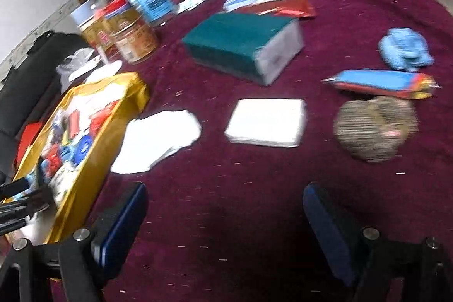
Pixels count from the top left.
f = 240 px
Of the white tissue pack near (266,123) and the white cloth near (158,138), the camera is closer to the white tissue pack.
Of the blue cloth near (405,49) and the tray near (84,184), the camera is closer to the blue cloth.
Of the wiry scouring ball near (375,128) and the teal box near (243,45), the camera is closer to the wiry scouring ball.
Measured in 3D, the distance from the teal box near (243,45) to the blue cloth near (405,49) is 18.9 centimeters.
